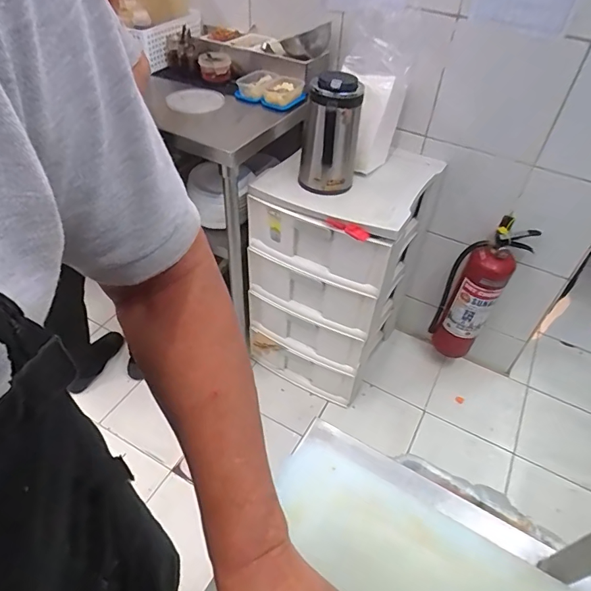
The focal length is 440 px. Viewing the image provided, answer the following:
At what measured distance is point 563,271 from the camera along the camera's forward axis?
1414 millimetres

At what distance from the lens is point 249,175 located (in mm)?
1363

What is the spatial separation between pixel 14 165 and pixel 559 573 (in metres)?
0.527

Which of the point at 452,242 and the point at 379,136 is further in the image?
the point at 452,242

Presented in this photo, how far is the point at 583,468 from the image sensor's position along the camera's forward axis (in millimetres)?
1466

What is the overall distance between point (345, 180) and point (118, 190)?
927 mm

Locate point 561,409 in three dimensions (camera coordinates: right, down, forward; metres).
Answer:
(1.030, 0.440, 1.699)

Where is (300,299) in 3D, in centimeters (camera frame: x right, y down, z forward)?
(1.5, 1.1, 130.7)

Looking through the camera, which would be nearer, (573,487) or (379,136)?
(379,136)

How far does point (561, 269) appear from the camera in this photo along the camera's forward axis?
1.409 meters

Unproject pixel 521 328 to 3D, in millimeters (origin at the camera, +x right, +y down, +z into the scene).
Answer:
(826, 121, 1600)

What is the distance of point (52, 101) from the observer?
0.191 m

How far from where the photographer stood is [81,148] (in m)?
0.217

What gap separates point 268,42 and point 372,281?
2.325ft

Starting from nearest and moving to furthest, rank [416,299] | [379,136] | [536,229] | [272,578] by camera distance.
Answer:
[272,578] → [379,136] → [536,229] → [416,299]

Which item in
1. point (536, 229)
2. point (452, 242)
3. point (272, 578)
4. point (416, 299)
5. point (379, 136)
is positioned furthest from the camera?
point (416, 299)

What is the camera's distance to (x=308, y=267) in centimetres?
120.7

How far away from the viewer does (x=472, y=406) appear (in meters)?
1.615

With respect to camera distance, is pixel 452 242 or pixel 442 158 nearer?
pixel 442 158

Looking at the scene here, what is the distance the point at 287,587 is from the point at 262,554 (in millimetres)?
27

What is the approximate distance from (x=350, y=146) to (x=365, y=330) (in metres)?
0.507

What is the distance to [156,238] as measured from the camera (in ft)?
0.918

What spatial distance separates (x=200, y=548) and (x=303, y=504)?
3.288 feet
